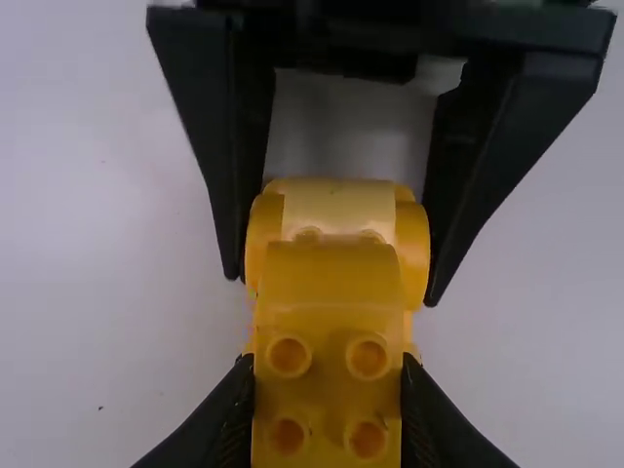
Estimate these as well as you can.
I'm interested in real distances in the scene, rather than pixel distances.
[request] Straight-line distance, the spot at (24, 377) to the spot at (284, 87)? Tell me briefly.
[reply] Looks like 14.7cm.
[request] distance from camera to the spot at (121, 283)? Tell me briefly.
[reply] That's 14.3cm.
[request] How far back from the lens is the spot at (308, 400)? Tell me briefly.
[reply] 8.2cm.
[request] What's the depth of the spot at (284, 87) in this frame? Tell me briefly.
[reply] Its depth is about 15.0cm.
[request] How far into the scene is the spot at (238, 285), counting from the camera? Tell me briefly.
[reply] Looks like 14.3cm.
